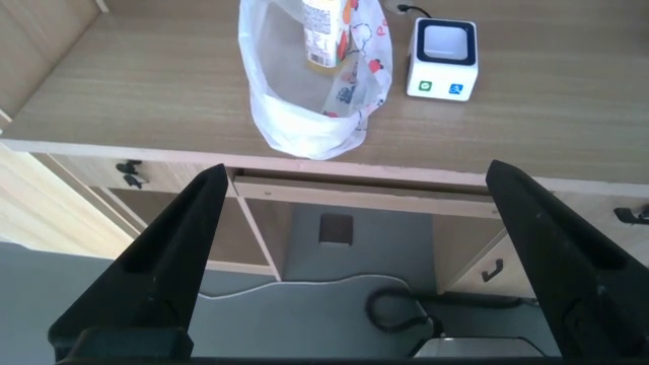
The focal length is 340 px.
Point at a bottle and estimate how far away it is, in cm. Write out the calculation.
Position in the image: (320, 50)
Edge pixels: (305, 37), (350, 37)
Apparent span = 350 - 305 = 45 px
Actual span ≈ 7.0 cm
Depth = focal length × actual span / apparent span = 340 × 7.0 / 45 = 52.9 cm
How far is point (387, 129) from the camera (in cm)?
48.6
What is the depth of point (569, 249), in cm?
8.5
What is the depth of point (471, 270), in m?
0.80
